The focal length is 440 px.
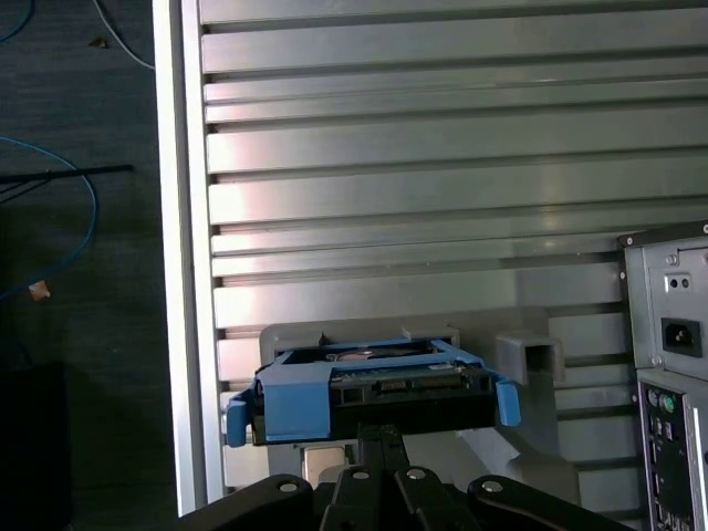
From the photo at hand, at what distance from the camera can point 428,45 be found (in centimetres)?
34.0

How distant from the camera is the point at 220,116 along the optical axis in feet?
1.110

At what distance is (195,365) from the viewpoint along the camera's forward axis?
336 mm

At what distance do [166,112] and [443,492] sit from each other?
1.104ft

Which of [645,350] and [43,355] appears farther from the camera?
[43,355]

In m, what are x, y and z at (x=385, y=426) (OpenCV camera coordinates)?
(0.011, 0.056, 0.158)

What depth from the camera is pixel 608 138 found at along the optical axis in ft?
1.118

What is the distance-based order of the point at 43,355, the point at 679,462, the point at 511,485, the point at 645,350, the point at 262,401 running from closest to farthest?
1. the point at 511,485
2. the point at 262,401
3. the point at 679,462
4. the point at 645,350
5. the point at 43,355

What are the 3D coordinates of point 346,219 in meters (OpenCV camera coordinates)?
(-0.006, -0.039, 0.336)

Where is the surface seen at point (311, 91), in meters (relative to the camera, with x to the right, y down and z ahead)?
(-0.033, -0.139, 0.339)

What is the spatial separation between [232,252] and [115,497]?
3.644ft

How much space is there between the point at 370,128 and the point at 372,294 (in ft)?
0.420

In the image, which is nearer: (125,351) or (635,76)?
(635,76)

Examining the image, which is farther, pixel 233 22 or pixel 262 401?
pixel 233 22

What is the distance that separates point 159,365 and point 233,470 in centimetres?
90.6

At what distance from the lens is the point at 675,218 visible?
0.340 metres

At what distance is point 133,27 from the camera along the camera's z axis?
1176mm

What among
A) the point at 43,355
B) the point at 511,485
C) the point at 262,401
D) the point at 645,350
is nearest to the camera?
the point at 511,485

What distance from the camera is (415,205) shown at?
1.103 feet

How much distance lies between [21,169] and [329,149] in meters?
1.221

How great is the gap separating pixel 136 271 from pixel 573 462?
1.106m

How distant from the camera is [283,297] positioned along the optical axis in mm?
332

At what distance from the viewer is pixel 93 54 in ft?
3.850
